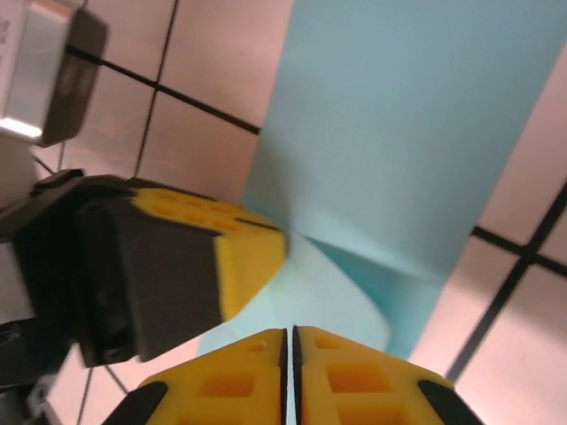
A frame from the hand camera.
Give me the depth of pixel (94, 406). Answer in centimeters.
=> approx. 26.9 centimeters
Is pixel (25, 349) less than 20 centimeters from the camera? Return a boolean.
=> true
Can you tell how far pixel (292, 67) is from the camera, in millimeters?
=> approx. 151 millimeters
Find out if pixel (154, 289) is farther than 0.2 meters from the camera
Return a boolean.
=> false
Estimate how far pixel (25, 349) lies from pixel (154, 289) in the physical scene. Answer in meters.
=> approx. 0.039 meters
